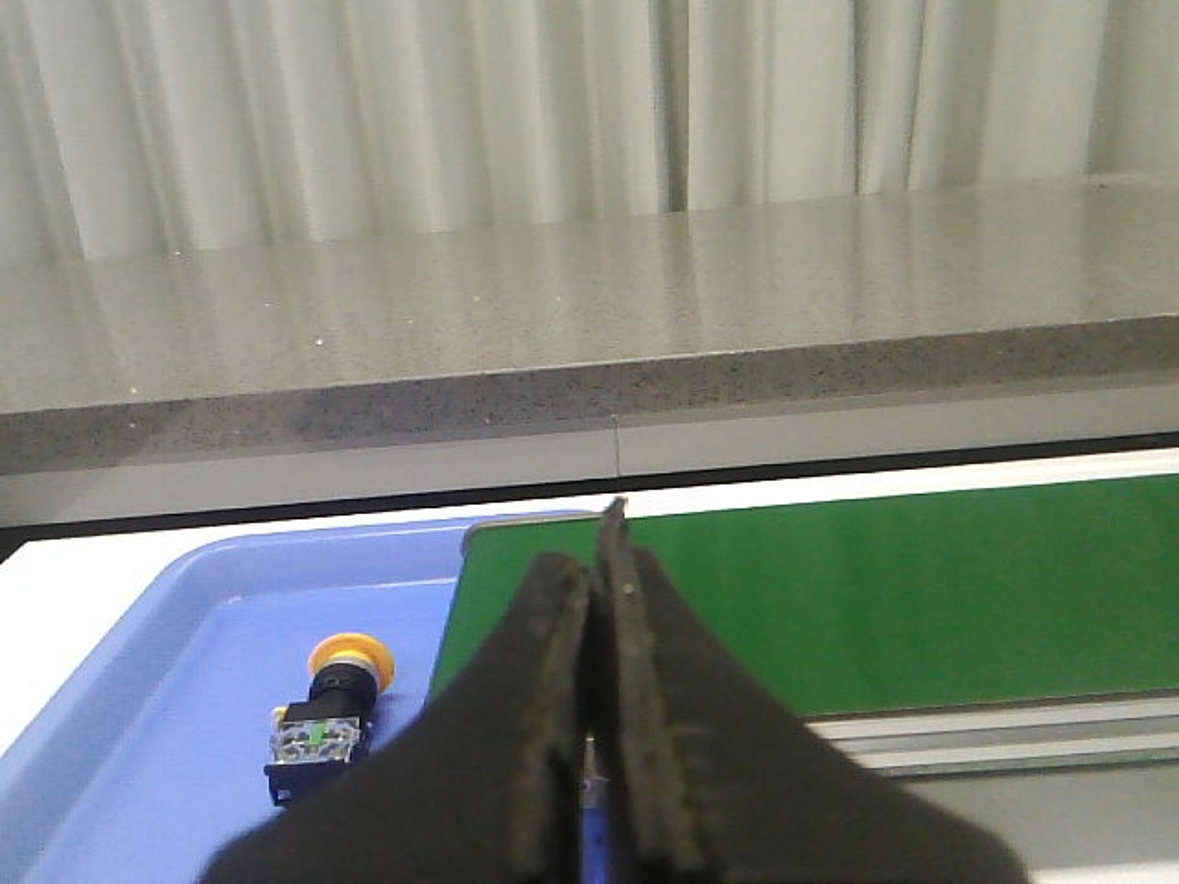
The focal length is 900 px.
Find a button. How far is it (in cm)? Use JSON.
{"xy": [328, 711], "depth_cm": 38.1}
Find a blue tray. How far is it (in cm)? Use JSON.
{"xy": [139, 665], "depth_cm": 44.7}
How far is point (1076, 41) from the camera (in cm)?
108.5
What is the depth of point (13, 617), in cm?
53.3
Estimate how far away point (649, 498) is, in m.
0.607
